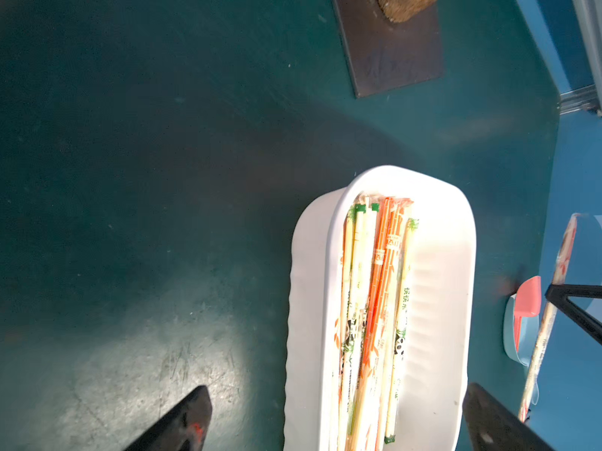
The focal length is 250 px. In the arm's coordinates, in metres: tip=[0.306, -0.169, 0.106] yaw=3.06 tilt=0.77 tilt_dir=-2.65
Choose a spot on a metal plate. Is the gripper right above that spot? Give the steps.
Metal plate: pixel (393, 52)
Spot straight below the gripper: (251, 308)
Offset right in the picture ≈ 0.129 m
Offset up in the picture ≈ 0.192 m
Picture right, in the arm's axes = (cos(yaw), sin(yaw)) = (cos(3.06), sin(3.06)) = (-0.997, 0.082)
Picture up, in the arm's axes = (-sin(yaw), cos(yaw)) = (-0.082, -0.997)
Move = offset right × picture right + offset up × picture up = 0.129 × (-0.997, 0.082) + 0.192 × (-0.082, -0.997) = (-0.144, -0.181) m
Target = tip + move = (0.306, -0.169) + (-0.144, -0.181) = (0.162, -0.350) m
Distance to move = √((-0.144)² + (-0.181)²) = 0.231 m
Lined up (within 0.02 m)? 0.231 ≥ 0.02, so no
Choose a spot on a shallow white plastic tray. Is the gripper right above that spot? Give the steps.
Shallow white plastic tray: pixel (438, 317)
Spot straight below the gripper: (251, 308)
Offset right in the picture ≈ 0.162 m
Offset up in the picture ≈ -0.033 m
Picture right, in the arm's axes = (cos(yaw), sin(yaw)) = (cos(3.06), sin(3.06)) = (-0.997, 0.082)
Picture up, in the arm's axes = (-sin(yaw), cos(yaw)) = (-0.082, -0.997)
Move = offset right × picture right + offset up × picture up = 0.162 × (-0.997, 0.082) + (-0.033) × (-0.082, -0.997) = (-0.159, 0.046) m
Target = tip + move = (0.306, -0.169) + (-0.159, 0.046) = (0.147, -0.123) m
Distance to move = √((-0.159)² + 0.046²) = 0.166 m
Lined up (within 0.02 m)? 0.166 ≥ 0.02, so no
